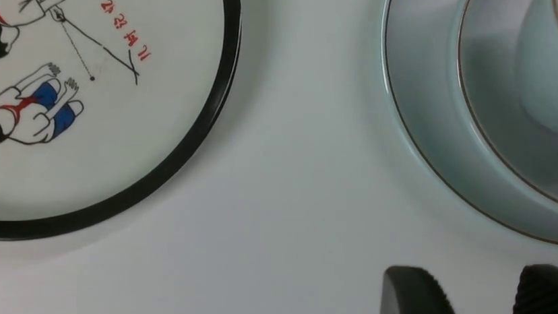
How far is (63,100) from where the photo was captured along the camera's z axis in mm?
269

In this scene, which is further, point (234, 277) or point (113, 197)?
point (234, 277)

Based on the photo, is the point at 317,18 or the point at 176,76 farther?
the point at 317,18

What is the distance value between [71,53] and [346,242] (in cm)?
15.2

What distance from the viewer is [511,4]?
0.282 metres

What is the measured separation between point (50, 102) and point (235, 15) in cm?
9.2

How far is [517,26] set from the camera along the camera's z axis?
11.44 inches

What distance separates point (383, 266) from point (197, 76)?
0.391ft

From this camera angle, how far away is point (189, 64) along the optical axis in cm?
27.2

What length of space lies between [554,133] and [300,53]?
0.123 m

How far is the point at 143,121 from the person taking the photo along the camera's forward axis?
0.270 meters

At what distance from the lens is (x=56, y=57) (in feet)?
0.893

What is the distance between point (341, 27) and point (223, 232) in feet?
0.370

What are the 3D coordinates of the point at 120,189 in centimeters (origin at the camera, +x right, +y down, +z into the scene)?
(-6.7, 1.4, 25.5)

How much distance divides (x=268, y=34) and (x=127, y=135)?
8.3 cm

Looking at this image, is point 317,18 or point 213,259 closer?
point 213,259

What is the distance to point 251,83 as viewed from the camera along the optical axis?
0.938 feet

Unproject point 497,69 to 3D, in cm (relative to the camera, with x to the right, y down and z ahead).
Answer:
(10.1, -4.1, 29.0)

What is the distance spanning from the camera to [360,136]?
287 millimetres

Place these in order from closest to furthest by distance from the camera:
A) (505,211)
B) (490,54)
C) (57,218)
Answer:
(57,218) → (505,211) → (490,54)

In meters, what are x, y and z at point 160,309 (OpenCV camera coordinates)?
(-0.052, 0.067, 0.265)

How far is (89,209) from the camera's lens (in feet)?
0.806

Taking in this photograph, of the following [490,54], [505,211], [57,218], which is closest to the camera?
[57,218]
